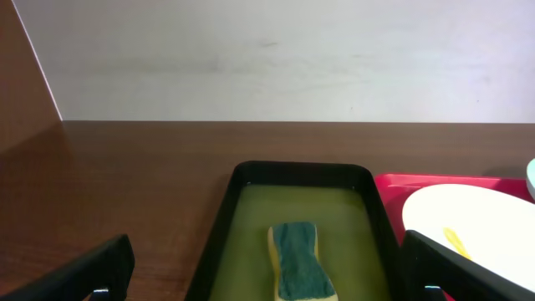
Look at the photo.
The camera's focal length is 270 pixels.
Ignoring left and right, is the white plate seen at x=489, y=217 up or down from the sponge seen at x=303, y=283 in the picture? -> up
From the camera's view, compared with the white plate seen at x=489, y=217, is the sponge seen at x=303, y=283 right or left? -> left
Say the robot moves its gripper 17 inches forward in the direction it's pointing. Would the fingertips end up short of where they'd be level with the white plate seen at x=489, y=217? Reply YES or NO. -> NO
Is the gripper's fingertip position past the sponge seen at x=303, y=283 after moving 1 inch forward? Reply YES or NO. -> NO
